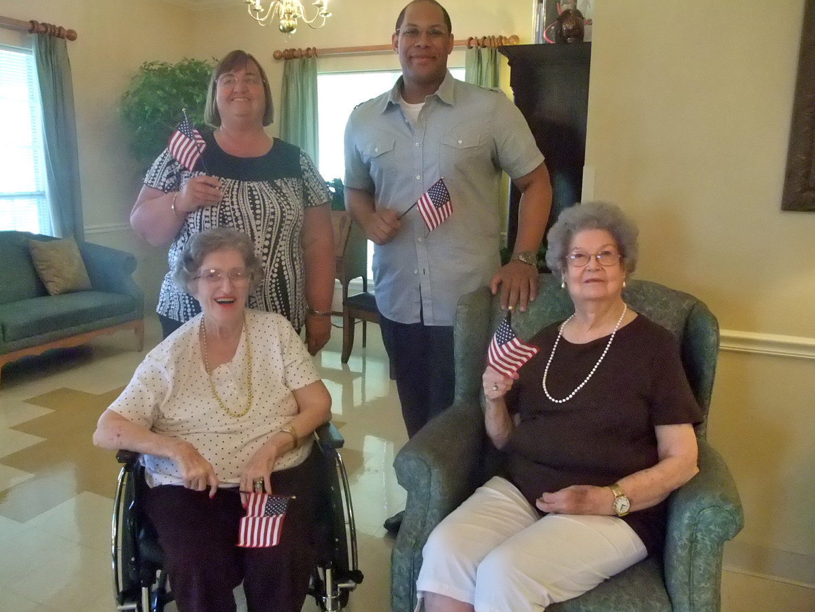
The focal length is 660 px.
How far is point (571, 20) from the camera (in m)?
2.54
